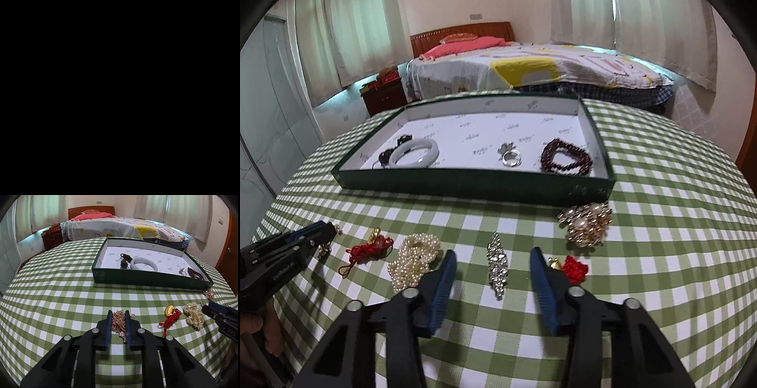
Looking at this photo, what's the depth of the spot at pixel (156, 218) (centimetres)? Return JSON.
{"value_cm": 127.7}
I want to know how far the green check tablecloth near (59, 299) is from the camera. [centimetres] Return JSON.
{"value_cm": 14.2}
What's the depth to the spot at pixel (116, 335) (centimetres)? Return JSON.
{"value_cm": 11.0}
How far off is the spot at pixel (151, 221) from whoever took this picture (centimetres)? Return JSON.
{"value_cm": 137.7}
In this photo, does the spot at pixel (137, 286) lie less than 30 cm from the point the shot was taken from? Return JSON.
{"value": true}
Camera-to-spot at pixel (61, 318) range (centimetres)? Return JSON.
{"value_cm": 11.7}
